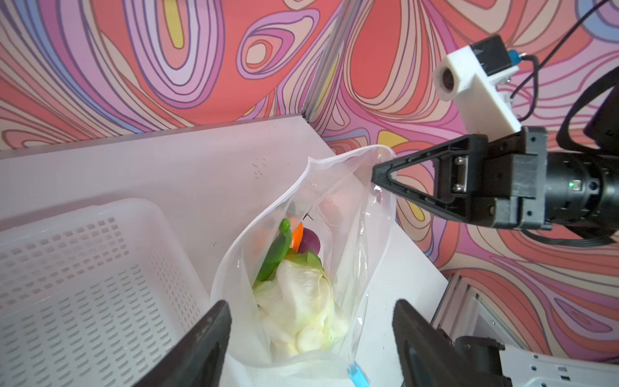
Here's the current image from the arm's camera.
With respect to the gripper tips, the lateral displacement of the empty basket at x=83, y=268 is 32.4 centimetres to the left.
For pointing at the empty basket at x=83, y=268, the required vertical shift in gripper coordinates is down.
